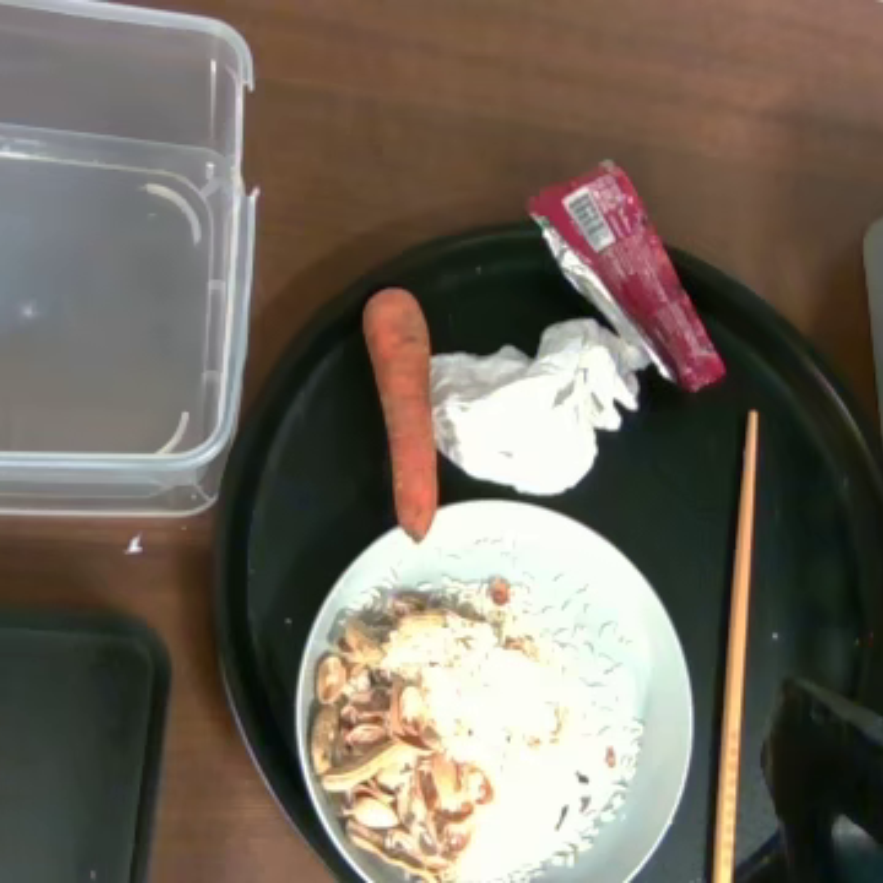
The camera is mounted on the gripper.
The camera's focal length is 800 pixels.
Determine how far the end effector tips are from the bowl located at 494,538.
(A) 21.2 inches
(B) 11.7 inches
(B)
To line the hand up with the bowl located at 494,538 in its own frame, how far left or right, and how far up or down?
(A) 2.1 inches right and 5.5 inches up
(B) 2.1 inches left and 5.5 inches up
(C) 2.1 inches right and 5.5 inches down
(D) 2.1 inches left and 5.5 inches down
(C)
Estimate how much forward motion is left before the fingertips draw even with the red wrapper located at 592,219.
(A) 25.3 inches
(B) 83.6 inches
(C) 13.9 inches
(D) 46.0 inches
(C)
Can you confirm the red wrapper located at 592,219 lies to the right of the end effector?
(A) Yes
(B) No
(A)
